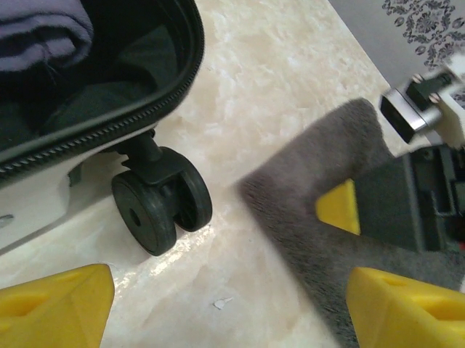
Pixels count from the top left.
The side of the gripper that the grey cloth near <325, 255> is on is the right.
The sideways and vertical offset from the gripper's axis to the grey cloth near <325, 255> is 8.7cm to the right and 10.7cm down.
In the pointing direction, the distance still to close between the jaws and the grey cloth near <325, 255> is 13.3cm.
